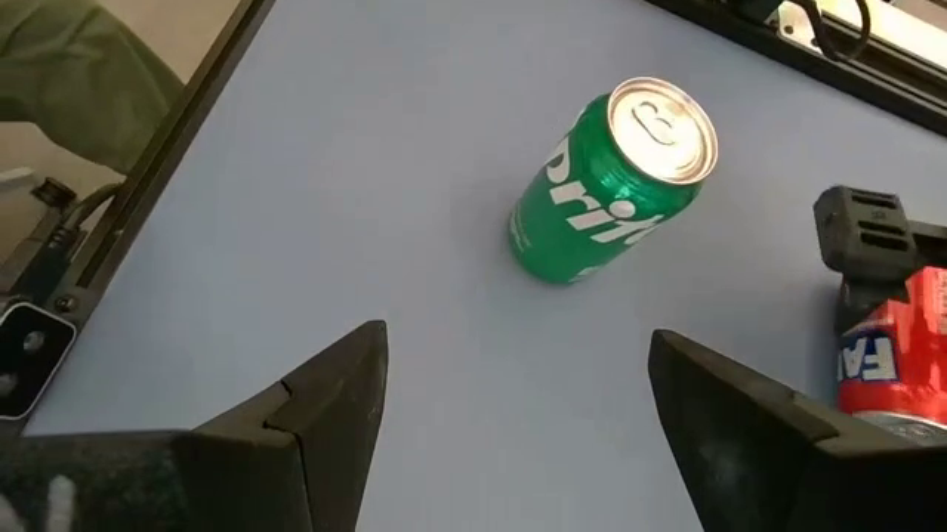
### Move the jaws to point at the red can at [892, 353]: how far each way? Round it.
24 centimetres right / 9 centimetres down

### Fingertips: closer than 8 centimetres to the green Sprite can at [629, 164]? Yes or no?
no

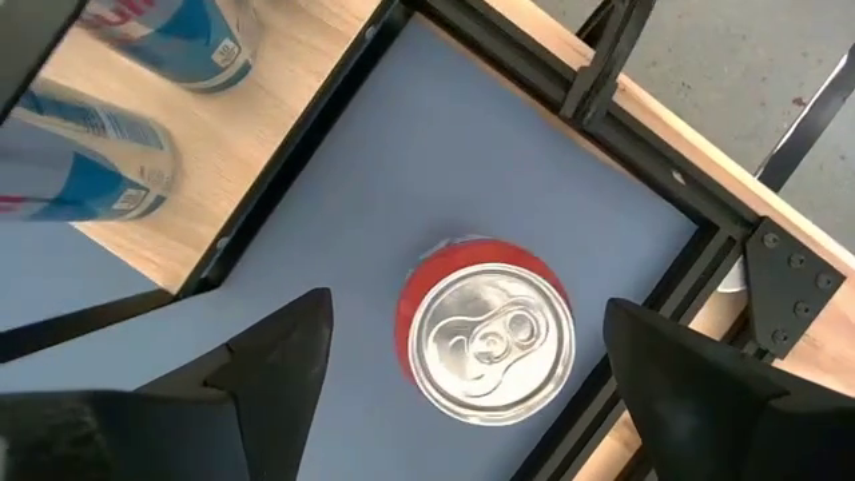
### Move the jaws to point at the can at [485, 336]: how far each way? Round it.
1 centimetre right / 2 centimetres down

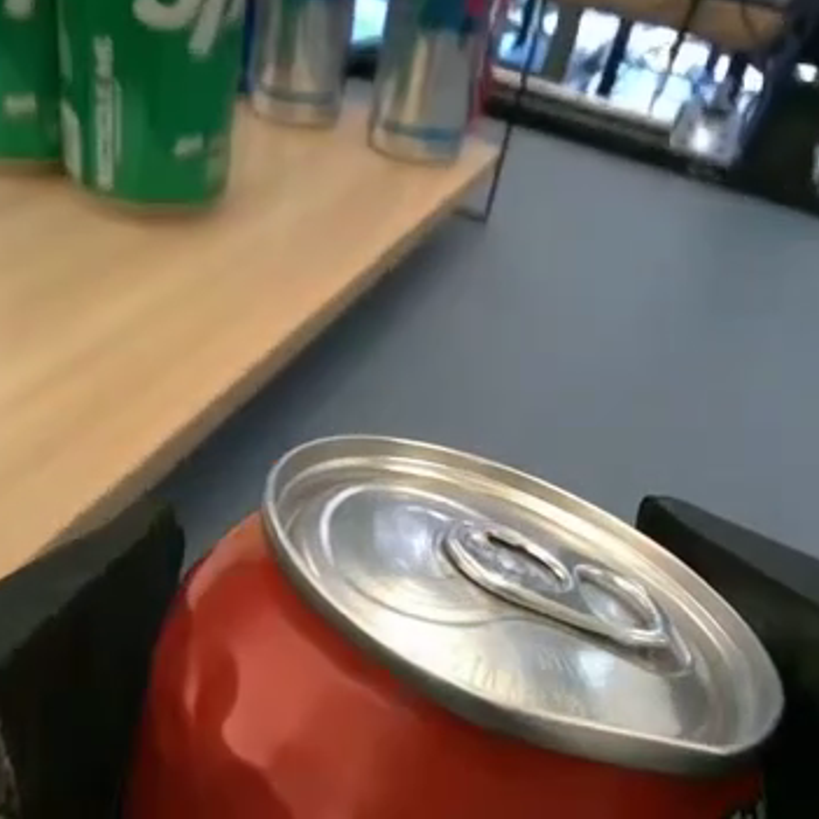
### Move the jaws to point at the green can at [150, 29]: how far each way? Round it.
7 centimetres left / 9 centimetres up

